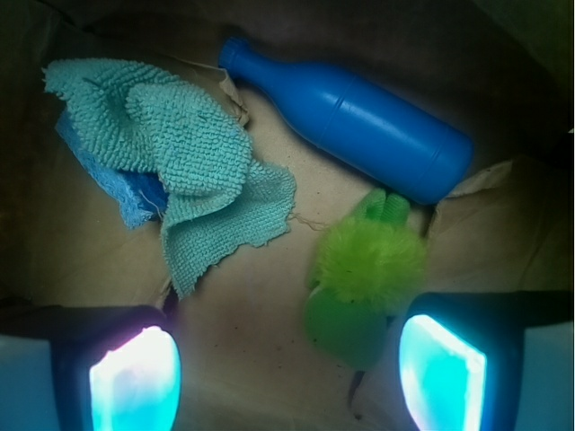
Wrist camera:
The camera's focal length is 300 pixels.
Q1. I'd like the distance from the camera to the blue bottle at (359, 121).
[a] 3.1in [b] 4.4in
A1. b

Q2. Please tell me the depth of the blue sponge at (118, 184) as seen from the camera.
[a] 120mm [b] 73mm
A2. a

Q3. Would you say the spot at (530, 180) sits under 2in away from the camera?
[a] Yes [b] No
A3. b

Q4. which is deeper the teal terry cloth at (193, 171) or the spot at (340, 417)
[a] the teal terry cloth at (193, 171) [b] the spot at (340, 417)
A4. b

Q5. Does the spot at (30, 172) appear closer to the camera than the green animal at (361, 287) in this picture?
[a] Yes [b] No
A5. b

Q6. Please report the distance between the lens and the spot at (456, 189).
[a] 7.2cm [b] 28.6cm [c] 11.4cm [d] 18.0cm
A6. c

